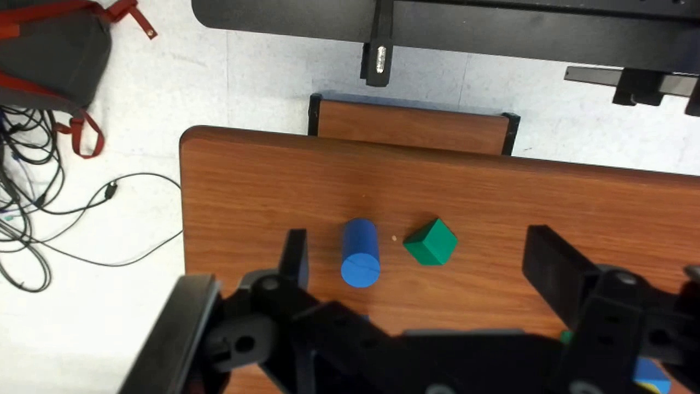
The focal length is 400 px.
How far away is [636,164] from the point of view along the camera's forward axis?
105.5cm

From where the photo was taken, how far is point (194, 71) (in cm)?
104.1

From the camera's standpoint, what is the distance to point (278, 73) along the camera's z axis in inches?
40.62

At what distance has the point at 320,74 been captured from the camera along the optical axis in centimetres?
102.6

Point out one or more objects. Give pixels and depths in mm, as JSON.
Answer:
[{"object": "green triangular block", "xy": [432, 243], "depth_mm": 334}]

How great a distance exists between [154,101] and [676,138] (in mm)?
1361

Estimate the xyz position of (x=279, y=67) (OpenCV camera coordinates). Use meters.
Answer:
(-0.183, -0.334, 1.026)

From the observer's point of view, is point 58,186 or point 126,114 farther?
point 58,186

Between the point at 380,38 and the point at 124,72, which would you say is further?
the point at 124,72

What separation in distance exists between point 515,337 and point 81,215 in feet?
4.59

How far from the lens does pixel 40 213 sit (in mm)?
1211

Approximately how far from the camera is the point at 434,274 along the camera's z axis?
1.204ft

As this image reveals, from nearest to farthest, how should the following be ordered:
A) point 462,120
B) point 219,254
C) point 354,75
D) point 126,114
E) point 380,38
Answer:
point 380,38
point 219,254
point 462,120
point 354,75
point 126,114

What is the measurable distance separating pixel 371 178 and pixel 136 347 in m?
1.42

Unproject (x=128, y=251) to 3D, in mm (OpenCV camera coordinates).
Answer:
(-692, 170, 1252)

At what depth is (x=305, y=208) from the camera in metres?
0.35

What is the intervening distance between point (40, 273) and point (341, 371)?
5.187 feet

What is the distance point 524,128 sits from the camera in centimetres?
103.8
